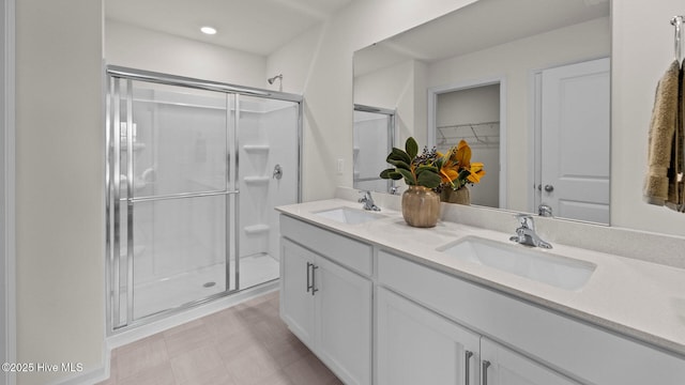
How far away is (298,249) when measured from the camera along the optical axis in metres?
1.71

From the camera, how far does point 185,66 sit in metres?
2.92

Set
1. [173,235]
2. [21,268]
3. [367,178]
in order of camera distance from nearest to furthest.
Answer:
[21,268], [367,178], [173,235]

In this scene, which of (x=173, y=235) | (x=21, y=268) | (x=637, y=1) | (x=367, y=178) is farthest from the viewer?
(x=173, y=235)

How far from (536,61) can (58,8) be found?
2.19 meters

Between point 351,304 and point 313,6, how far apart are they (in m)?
2.18

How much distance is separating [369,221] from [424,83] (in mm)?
850

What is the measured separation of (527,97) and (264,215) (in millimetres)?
2406

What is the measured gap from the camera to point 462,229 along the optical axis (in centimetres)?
140

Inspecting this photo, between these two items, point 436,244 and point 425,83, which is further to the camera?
point 425,83

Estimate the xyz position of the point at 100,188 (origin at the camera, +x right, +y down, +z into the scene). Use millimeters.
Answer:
(-1282, -20, 1539)

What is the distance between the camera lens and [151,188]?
2.26 meters

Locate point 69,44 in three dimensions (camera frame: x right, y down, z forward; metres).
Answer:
(-1.31, -0.71, 1.40)

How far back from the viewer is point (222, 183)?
248 centimetres

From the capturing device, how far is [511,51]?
4.36ft

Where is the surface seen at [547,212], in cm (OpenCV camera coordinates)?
(86, 8, 121)

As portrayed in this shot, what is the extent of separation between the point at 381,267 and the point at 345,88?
155 cm

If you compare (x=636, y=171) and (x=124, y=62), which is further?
(x=124, y=62)

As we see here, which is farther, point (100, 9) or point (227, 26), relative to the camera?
point (227, 26)

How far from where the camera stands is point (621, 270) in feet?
2.97

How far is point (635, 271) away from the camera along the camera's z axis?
2.95ft

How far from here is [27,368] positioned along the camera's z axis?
139 cm

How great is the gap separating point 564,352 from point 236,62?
355 cm
